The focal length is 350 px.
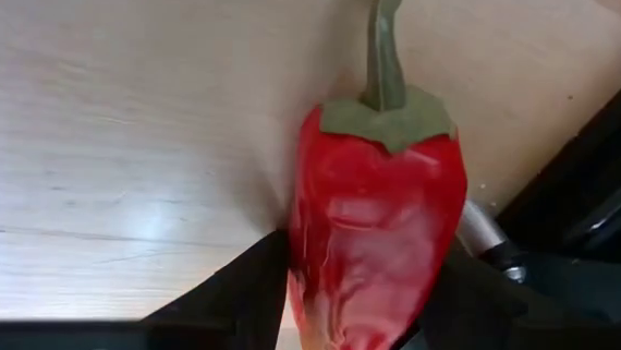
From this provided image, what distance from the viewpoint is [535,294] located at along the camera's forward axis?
0.208 feet

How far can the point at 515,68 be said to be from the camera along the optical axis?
0.076 metres

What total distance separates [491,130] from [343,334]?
2.42 inches

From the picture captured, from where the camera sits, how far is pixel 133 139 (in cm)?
6.9

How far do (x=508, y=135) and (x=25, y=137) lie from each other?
0.105 m

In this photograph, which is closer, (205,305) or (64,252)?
(205,305)

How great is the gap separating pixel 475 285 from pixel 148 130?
0.233 ft

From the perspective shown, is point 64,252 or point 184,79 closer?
point 184,79

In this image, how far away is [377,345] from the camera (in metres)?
0.083

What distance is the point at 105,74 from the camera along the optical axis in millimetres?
61

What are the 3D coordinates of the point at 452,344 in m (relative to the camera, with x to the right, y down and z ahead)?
(0.031, 0.037, 0.076)

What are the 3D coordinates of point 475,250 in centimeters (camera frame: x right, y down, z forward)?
(4.7, 2.1, 9.8)

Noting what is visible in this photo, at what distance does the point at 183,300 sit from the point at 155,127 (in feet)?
0.108

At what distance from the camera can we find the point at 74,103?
0.063 meters

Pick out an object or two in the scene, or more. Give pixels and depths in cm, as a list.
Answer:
- red pepper [374, 238]: 7.2 cm

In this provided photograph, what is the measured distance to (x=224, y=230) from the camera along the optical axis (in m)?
0.091

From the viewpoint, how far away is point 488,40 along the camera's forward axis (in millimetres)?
71
